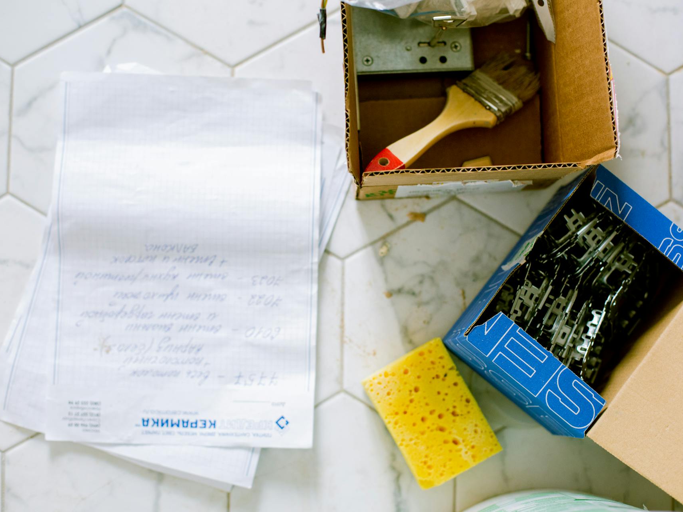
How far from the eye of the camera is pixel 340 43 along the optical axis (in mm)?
605

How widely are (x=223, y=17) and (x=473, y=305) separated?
43 cm

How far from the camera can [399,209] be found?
1.97ft

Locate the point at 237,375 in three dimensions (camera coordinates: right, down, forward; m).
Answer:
(-0.11, 0.13, 0.58)

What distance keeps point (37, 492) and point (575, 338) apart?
59 cm

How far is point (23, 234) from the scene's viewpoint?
23.6 inches

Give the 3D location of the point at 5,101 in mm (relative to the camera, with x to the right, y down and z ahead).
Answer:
(-381, -175, 606)

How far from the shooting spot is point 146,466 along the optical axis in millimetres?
582

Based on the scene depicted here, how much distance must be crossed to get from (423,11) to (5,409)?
1.99 ft

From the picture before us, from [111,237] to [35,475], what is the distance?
27 centimetres

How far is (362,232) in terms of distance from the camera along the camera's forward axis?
599 millimetres

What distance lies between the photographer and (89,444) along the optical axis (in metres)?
0.58

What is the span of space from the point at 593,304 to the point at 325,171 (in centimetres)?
31

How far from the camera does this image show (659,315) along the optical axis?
0.49 meters

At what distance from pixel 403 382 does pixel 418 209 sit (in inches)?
7.6

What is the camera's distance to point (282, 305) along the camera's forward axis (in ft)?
1.92

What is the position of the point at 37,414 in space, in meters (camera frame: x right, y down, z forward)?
(-0.33, 0.17, 0.58)

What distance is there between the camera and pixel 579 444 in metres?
0.59
